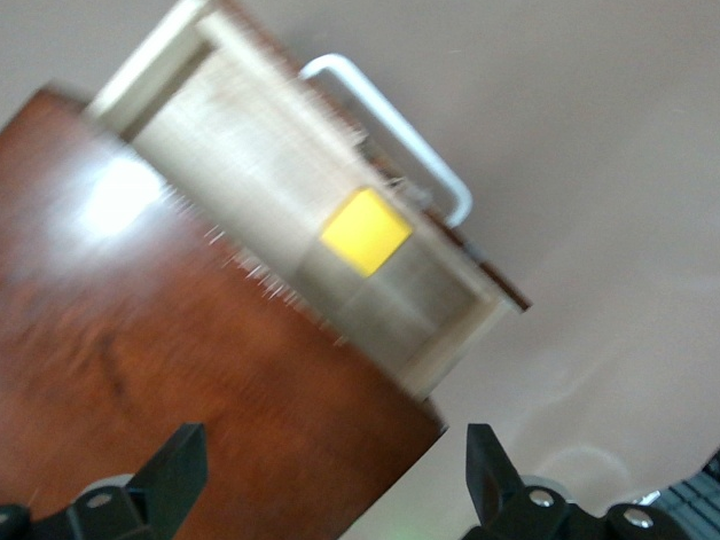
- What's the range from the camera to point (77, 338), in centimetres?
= 27.9
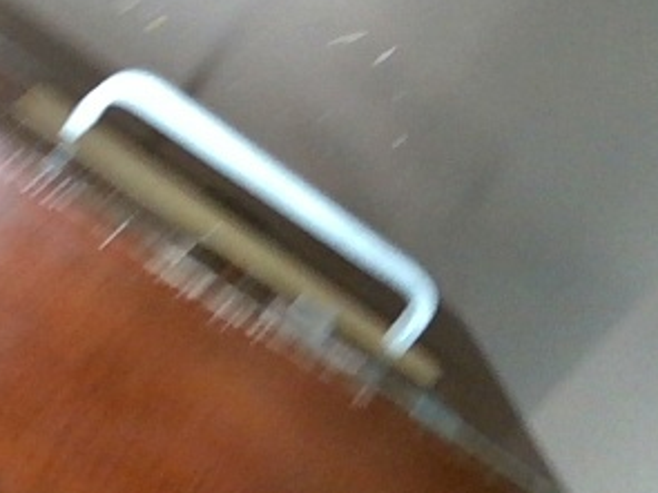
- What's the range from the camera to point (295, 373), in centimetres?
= 30.7
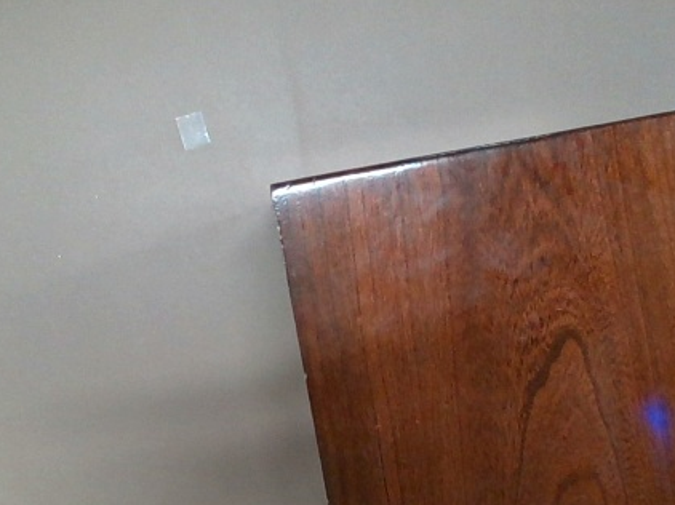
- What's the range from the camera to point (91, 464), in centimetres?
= 54.6
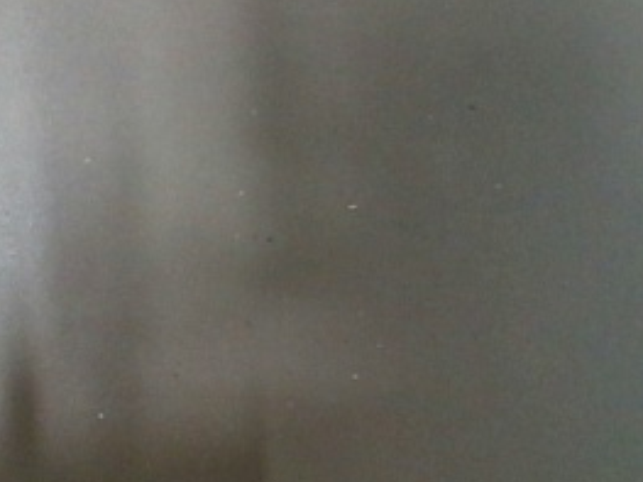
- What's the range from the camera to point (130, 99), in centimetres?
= 29.2
